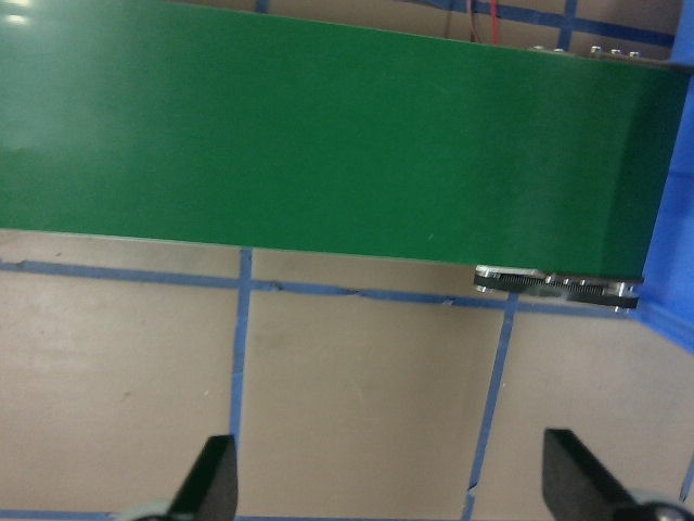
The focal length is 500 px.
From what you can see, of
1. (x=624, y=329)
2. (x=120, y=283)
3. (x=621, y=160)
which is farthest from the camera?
(x=624, y=329)

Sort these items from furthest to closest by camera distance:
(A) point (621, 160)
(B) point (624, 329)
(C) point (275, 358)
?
(B) point (624, 329) → (C) point (275, 358) → (A) point (621, 160)

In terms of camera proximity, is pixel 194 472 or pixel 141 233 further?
pixel 141 233

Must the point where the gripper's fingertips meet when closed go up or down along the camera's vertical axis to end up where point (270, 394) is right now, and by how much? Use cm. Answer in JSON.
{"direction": "down", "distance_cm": 6.3}

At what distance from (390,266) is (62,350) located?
0.287 metres

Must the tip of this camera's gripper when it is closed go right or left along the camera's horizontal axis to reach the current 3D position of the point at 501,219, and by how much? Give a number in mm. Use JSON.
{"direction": "right", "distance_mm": 97}

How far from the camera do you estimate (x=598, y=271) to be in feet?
1.240

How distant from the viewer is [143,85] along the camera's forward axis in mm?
312

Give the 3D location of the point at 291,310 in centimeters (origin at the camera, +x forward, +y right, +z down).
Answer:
(43.8, -5.0, 4.4)

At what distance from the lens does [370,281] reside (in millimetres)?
439

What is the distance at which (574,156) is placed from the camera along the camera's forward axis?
1.163 ft

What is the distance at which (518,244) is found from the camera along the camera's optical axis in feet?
1.199

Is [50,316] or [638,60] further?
[50,316]

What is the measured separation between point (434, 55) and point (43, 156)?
0.839 ft

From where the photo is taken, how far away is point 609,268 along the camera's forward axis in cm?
37.9

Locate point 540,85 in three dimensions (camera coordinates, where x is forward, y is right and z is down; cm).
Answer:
(33.9, 12.9, -11.8)

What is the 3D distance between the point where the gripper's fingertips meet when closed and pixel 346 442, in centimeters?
33.8

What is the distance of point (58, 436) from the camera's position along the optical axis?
444 millimetres

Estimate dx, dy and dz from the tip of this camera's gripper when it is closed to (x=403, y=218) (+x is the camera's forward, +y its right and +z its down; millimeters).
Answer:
(191, 26, -87)

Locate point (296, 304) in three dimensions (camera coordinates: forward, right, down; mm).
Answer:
(437, -46, 38)

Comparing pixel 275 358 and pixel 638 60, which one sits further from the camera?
pixel 275 358

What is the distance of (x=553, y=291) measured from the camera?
390 mm

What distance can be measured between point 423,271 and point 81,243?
282 millimetres

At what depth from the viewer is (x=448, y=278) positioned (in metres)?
0.446

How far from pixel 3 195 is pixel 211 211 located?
0.422 ft

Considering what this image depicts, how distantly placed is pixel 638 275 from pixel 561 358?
0.420 feet

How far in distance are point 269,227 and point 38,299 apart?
0.218 meters
